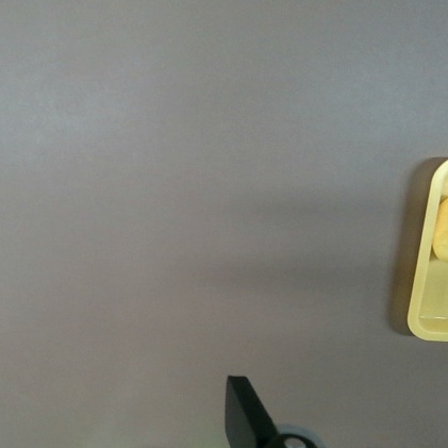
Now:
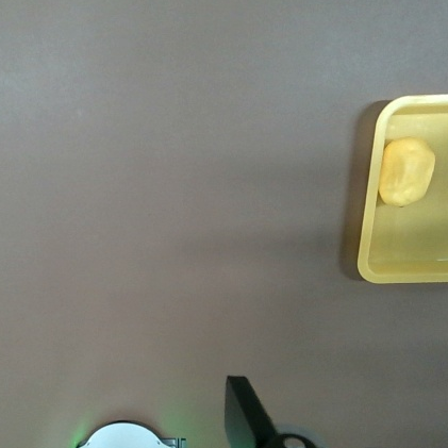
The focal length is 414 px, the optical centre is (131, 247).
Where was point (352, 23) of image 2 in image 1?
[410, 82]
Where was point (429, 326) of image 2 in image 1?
out of view
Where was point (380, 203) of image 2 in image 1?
[433, 258]
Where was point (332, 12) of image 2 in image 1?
[389, 70]
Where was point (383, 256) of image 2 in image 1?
[435, 313]
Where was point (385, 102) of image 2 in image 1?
[442, 159]
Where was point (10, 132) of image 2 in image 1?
[67, 169]
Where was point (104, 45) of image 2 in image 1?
[164, 92]
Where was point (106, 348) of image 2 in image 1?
[144, 386]
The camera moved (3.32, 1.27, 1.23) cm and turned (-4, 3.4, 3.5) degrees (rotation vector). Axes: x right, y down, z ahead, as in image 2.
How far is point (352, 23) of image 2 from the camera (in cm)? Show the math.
Same point in image 1: (410, 82)
Lens distortion: small
With the camera's turn undone = (410, 82) rotated by (4, -3.4, -3.5) degrees = (372, 38)
Parallax in x = 372 - 352 = 20 px
Pixels from centre = 372 - 131 = 241 px
Depth = (focal length * move right - pixels from centre * move ahead) / parallax = (414 * 3.32 - 241 * 1.23) / 20 = (1374.48 - 296.43) / 20 = 1078.05 / 20 = 53.9 cm
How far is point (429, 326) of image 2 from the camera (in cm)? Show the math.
Same point in image 1: out of view, so can't triangulate
Depth ≈ 63.6 cm
